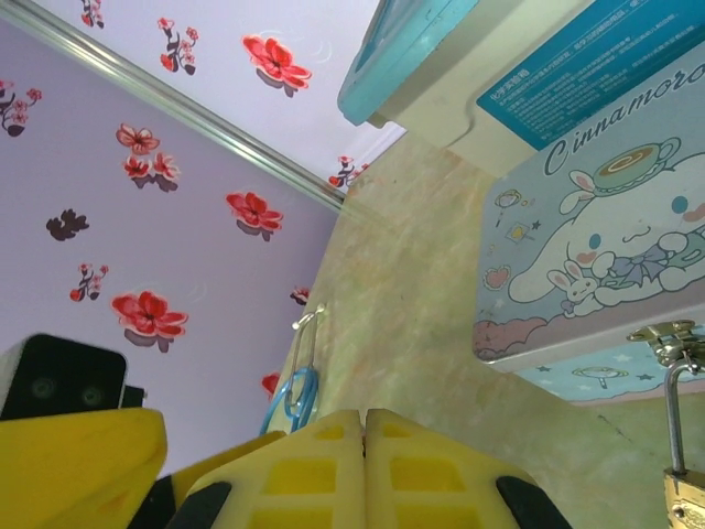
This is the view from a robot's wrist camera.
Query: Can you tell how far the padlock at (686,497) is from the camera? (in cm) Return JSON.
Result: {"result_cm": 16.6}
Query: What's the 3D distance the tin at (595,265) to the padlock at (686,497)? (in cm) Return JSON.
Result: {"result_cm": 9.6}
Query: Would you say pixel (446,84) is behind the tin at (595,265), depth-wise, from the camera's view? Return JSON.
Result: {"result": true}
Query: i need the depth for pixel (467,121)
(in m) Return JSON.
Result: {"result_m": 0.281}
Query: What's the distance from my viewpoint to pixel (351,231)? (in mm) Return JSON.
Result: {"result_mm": 726}
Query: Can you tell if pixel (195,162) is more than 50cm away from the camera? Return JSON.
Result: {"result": true}
